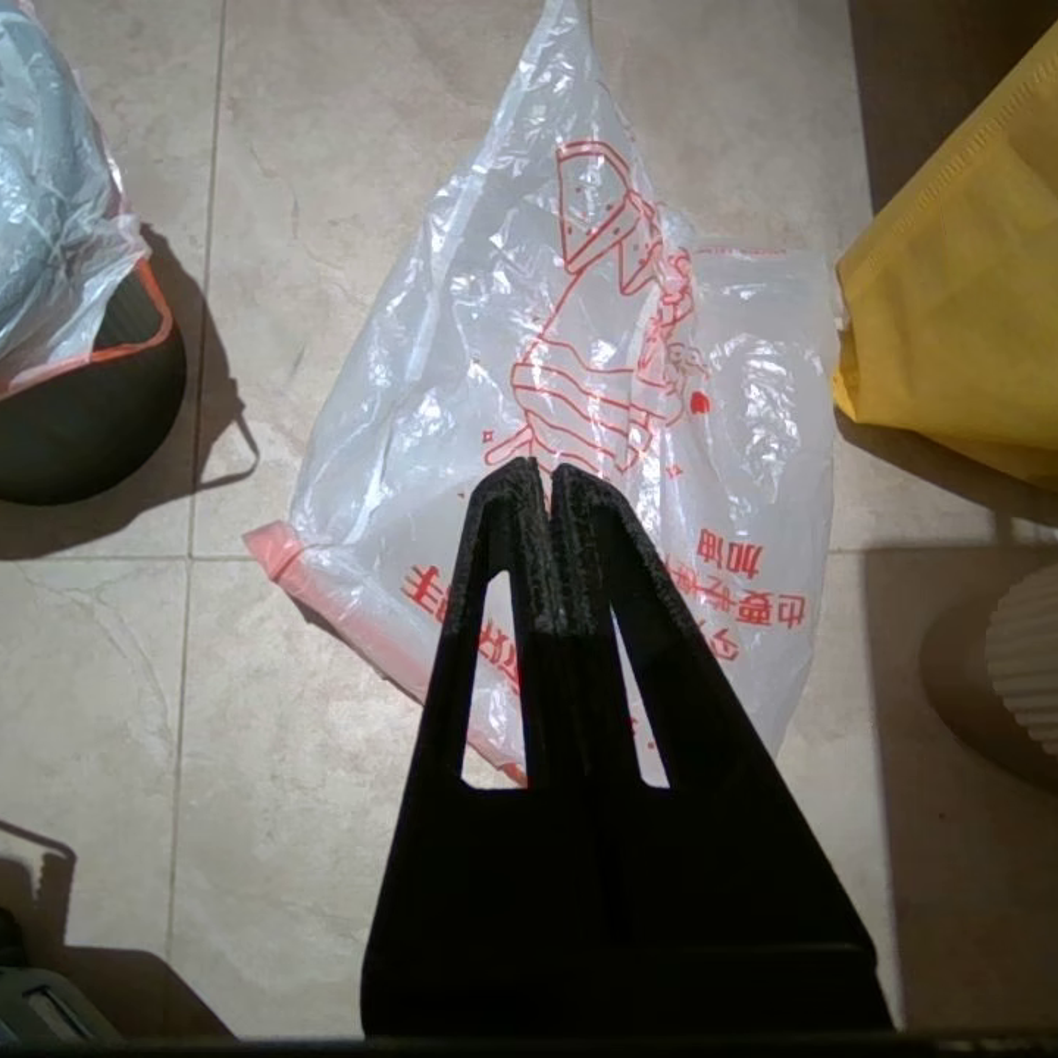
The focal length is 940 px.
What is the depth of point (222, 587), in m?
0.676
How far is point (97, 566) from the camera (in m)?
0.680
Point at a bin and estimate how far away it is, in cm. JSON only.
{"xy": [43, 428], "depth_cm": 55.4}
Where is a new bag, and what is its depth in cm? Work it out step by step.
Position in the image: (587, 428)
Opposite edges: (382, 286), (829, 531)
Span in the image = sqrt((829 - 382)**2 + (531 - 286)**2) = 510 px
True span ~ 32.9 cm
Distance = focal length * true span / span in the image = 940 * 32.9 / 510 = 60.6 cm
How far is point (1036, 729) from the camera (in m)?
0.554
